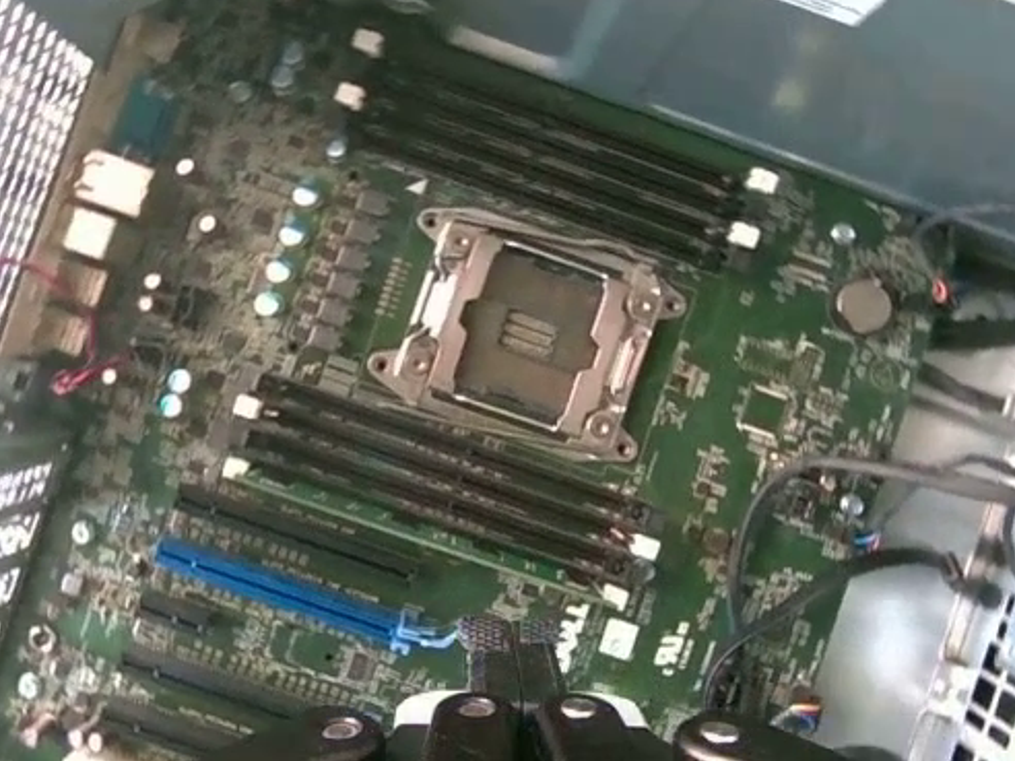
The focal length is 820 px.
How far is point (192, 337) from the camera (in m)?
0.30
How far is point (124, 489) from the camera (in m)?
0.29
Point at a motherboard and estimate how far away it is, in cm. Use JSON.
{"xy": [481, 337], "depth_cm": 29.6}
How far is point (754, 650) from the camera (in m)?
0.30
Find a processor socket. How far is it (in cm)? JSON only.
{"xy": [533, 320], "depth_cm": 29.8}
